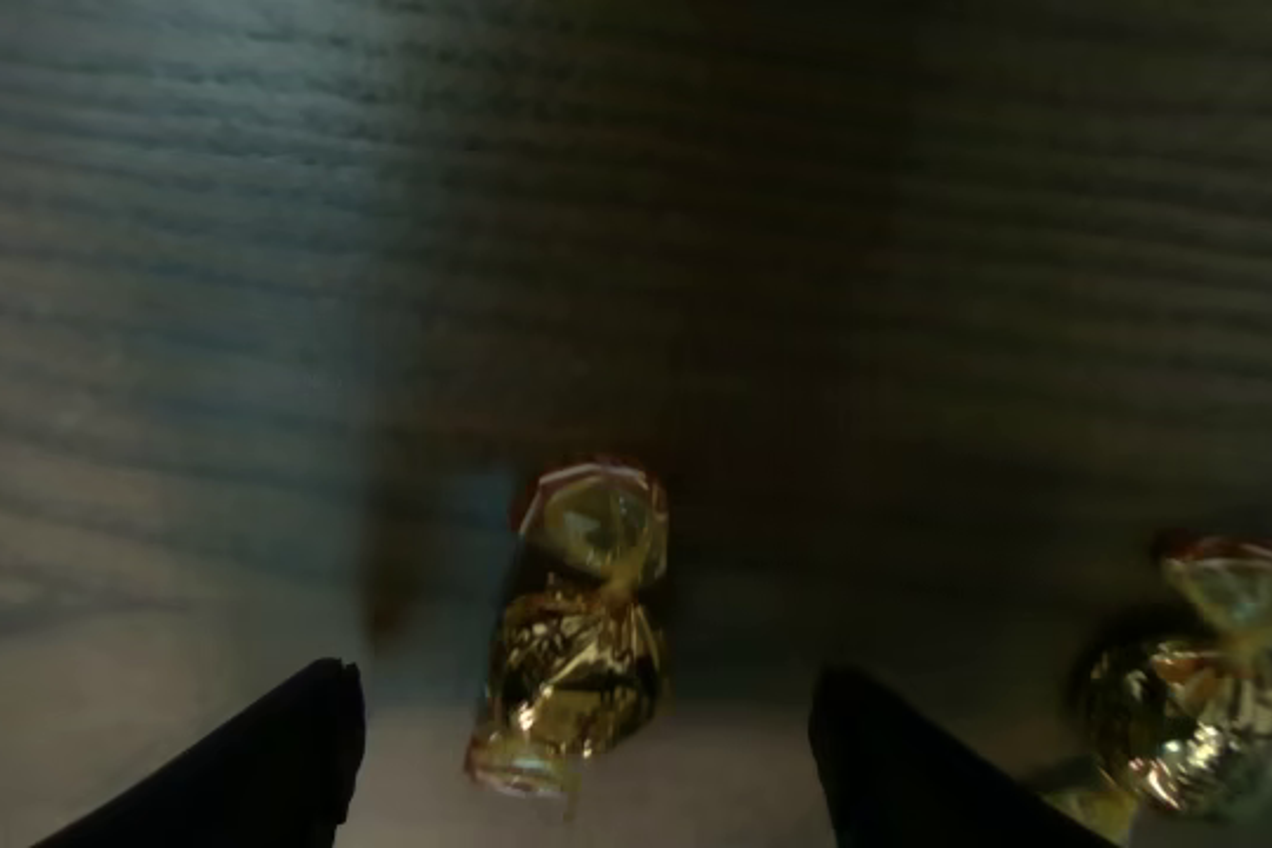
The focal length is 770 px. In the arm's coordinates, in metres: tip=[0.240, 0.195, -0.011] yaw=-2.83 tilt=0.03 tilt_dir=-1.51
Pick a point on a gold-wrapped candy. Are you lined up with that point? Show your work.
Gold-wrapped candy: at (578, 684)
Spot straight below the gripper: (599, 668)
Error right in the picture ≈ -0.002 m
Error up in the picture ≈ 0.004 m
Picture right, in the arm's axes = (cos(yaw), sin(yaw)) = (cos(-2.83), sin(-2.83)) = (-0.952, -0.307)
Picture up, in the arm's axes = (-sin(yaw), cos(yaw)) = (0.307, -0.952)
Move = error right × picture right + error up × picture up = -0.002 × (-0.952, -0.307) + 0.004 × (0.307, -0.952) = (0.003, -0.003) m
New position = tip + move = (0.240, 0.195) + (0.003, -0.003) = (0.243, 0.192) m
Distance to move = √(0.003² + (-0.003)²) = 0.004 m
Lined up (within 0.02 m)? 0.004 < 0.02, so yes
